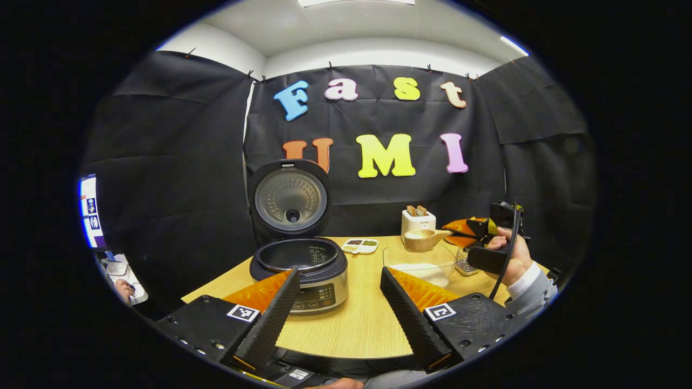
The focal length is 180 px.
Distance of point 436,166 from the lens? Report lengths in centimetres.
roughly 90.3 cm
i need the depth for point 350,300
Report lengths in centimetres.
roughly 36.1 cm
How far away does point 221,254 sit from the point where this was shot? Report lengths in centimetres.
roughly 77.1 cm
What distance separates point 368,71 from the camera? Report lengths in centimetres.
roughly 88.6 cm
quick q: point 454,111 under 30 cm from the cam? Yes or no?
no
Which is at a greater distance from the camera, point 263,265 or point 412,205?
point 412,205
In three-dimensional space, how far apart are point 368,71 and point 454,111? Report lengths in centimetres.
roughly 65.6 cm
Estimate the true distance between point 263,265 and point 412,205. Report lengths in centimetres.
roughly 85.4 cm
